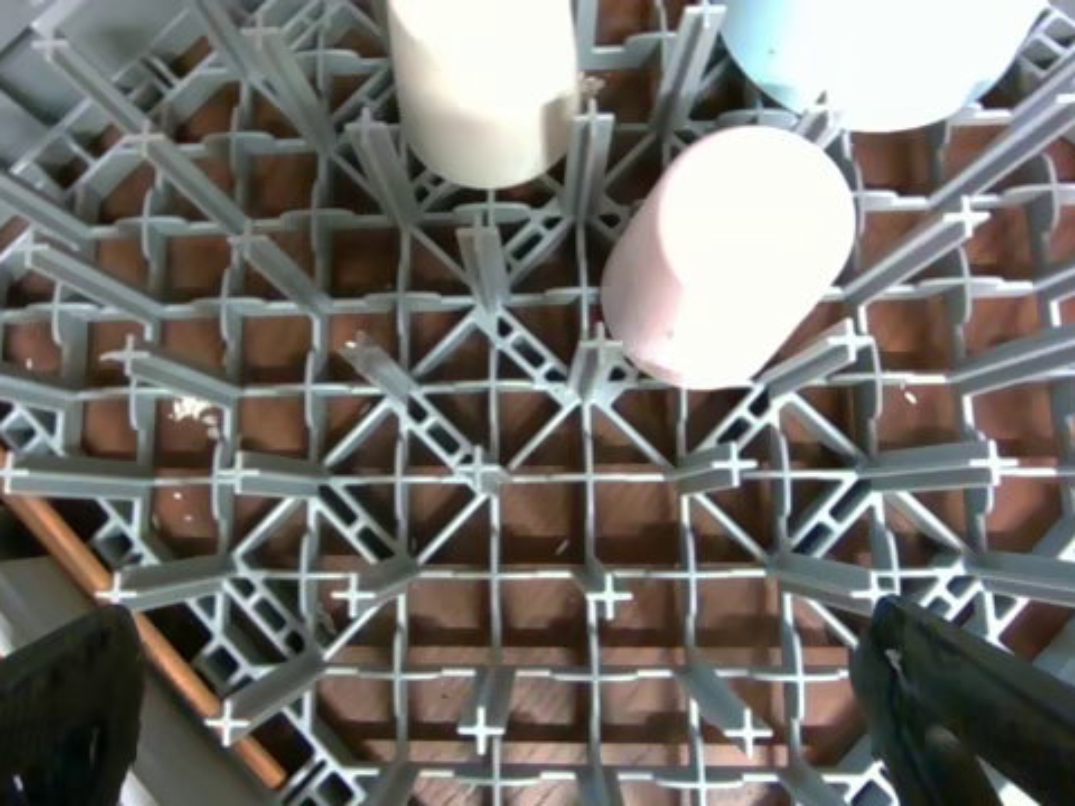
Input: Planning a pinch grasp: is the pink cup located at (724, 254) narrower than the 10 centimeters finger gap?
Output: Yes.
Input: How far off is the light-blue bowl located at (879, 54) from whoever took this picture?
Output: 24.4 centimeters.
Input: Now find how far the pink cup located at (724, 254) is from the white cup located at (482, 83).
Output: 9.9 centimeters.
